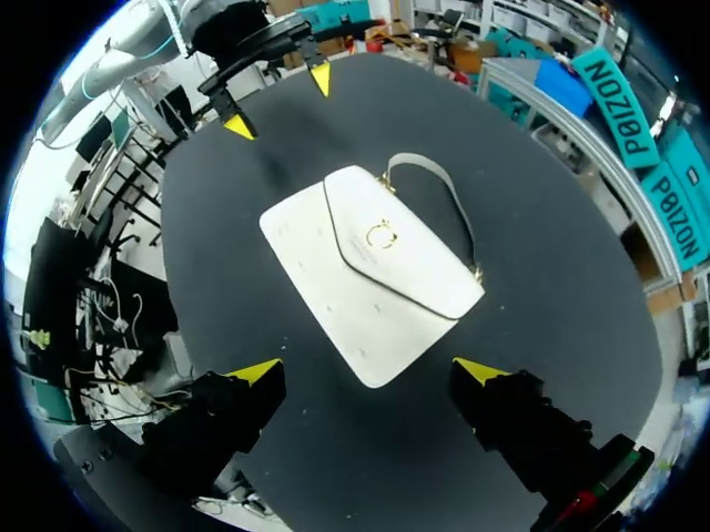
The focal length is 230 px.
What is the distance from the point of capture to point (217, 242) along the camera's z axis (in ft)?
0.95

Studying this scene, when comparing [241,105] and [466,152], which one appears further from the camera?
[241,105]

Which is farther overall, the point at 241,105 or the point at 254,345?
the point at 241,105

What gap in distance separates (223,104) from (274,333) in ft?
0.86

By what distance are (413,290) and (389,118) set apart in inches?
12.65

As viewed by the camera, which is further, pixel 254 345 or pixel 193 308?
pixel 193 308

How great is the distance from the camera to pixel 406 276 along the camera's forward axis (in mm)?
194

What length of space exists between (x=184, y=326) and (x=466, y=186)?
1.445ft

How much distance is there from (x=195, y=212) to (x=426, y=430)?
0.47m

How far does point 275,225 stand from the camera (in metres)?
0.22

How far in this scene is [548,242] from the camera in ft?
0.82

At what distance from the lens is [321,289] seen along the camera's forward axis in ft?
0.65

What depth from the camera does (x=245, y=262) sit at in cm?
27.5

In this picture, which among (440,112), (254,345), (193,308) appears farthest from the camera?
(440,112)

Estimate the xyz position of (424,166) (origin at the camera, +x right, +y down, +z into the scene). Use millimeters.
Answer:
(78, -152, 297)

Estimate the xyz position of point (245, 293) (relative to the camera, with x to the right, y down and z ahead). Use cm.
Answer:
(-15.1, 2.2, 26.2)

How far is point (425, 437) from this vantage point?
0.20m

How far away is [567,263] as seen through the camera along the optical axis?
9.38 inches

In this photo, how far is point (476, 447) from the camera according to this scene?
0.613 feet

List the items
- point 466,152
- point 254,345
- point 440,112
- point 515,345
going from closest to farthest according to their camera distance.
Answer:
point 515,345 < point 254,345 < point 466,152 < point 440,112

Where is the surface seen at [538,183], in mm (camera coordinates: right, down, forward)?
(270, -146, 279)

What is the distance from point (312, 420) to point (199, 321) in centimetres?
19.8

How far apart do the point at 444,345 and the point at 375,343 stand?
89mm
